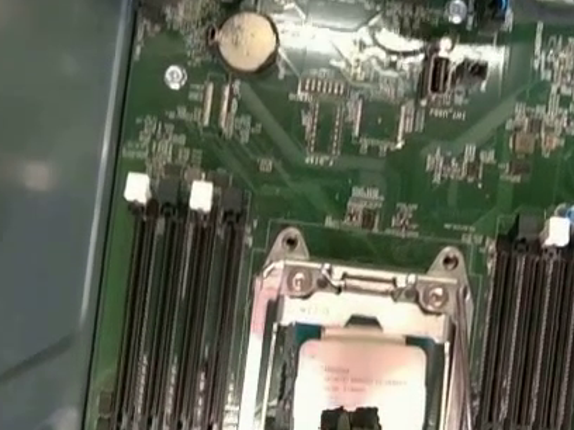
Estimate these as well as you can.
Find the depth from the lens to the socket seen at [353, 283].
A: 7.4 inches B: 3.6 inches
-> A: 7.4 inches
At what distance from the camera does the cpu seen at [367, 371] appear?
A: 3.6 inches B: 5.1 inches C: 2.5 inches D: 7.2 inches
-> D: 7.2 inches
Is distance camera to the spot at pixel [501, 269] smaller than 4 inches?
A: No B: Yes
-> A: No
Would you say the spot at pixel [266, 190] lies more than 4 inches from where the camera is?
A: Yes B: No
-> A: Yes
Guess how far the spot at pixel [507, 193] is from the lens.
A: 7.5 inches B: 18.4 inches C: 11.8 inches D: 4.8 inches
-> A: 7.5 inches
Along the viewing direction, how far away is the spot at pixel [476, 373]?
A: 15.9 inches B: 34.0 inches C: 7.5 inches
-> C: 7.5 inches
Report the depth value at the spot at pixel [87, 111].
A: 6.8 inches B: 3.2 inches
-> A: 6.8 inches
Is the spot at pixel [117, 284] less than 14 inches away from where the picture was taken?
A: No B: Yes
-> B: Yes
